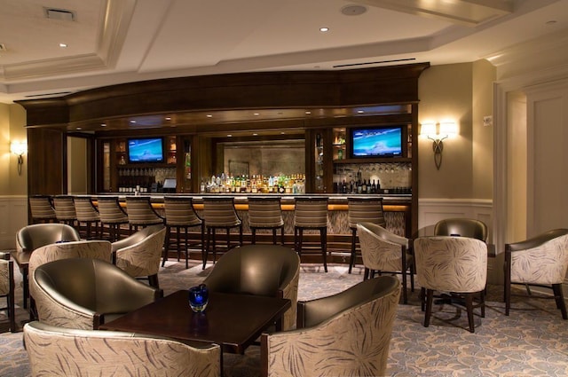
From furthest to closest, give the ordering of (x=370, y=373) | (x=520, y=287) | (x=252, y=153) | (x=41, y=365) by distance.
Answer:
(x=252, y=153), (x=520, y=287), (x=370, y=373), (x=41, y=365)

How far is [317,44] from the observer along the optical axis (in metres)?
6.12

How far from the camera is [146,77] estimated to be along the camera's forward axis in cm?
750

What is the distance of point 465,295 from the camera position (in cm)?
411

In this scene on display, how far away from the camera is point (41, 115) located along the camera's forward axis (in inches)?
360

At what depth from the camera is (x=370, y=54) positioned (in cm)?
614

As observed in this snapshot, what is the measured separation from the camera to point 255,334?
232 centimetres

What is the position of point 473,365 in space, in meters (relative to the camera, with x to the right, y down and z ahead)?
(1.39, 1.30, 3.30)

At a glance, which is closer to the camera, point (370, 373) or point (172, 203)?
point (370, 373)

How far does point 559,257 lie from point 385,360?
10.5 feet

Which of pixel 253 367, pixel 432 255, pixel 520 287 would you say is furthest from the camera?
pixel 520 287

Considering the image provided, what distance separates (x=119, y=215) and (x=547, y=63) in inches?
261

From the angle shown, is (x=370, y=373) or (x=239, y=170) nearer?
(x=370, y=373)

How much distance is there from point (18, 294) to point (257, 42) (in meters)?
4.33

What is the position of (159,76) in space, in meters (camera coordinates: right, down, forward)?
(-2.06, -1.85, 7.44)

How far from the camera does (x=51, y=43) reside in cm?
632

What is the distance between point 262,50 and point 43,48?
10.5ft

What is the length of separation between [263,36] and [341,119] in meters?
4.10

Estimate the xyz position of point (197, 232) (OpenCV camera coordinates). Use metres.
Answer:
(-1.52, 0.78, 7.90)

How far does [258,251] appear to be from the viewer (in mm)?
3445

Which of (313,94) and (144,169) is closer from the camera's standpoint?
(313,94)

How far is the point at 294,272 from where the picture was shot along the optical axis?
3.16m

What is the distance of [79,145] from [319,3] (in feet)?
28.8
